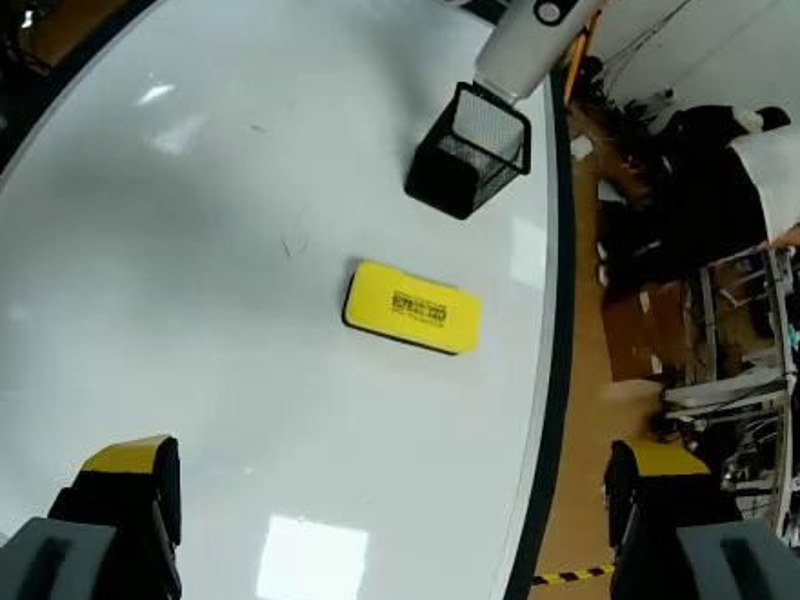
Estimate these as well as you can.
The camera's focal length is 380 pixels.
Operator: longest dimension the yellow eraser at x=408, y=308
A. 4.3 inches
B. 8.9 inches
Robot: A. 4.3 inches
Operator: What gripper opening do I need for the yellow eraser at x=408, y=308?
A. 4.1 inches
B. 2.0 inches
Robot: B. 2.0 inches
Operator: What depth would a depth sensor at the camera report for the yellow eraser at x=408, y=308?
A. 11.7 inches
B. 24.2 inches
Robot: A. 11.7 inches
